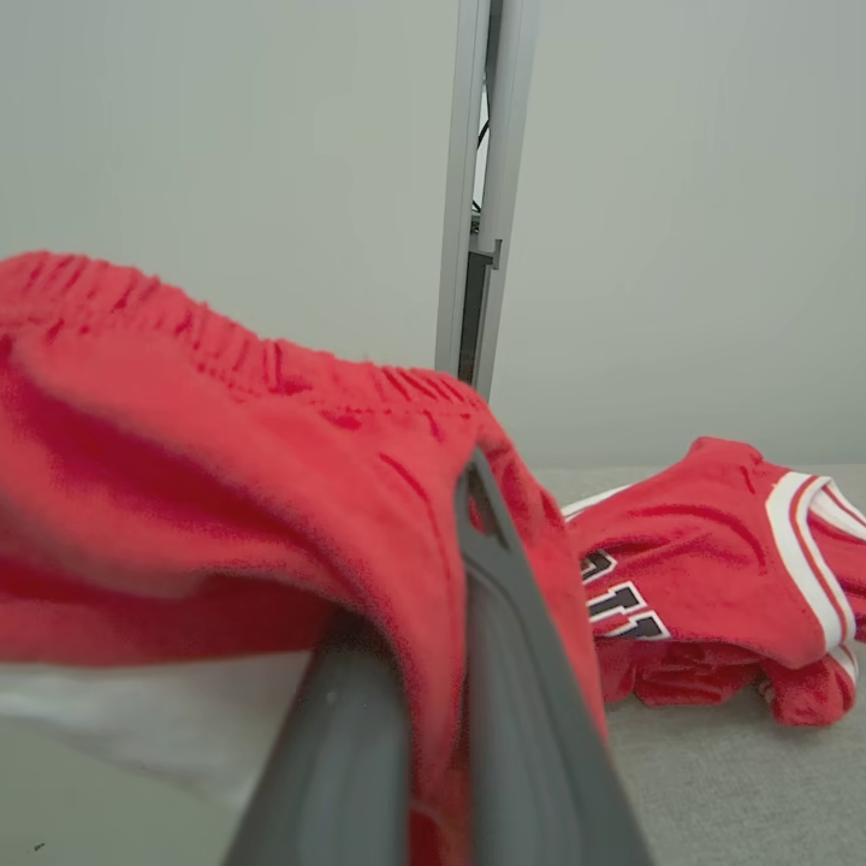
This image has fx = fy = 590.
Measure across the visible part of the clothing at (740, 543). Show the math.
Real size ≈ 13.1 cm
Opposite edges: (721, 700), (753, 448)
Size in pixels = √((753 − 721)² + (700 − 448)²) = 254 px
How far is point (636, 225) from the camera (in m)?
0.681
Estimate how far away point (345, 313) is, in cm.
66.5
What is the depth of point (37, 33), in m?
0.498
